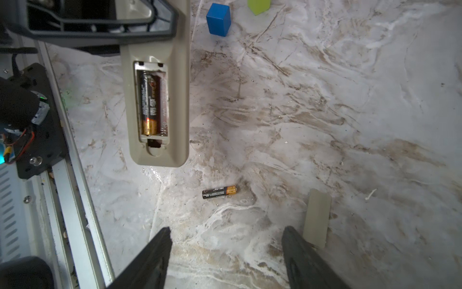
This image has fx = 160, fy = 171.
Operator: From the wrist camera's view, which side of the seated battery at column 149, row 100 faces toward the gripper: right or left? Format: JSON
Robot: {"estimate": "right"}
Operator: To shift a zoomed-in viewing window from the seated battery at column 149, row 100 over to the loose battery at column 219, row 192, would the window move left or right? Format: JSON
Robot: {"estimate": "right"}
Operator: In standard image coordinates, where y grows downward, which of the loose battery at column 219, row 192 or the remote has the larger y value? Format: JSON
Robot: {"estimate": "the loose battery"}
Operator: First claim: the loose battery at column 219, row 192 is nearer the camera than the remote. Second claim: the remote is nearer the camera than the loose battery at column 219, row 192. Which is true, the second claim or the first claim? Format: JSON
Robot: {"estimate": "the second claim"}
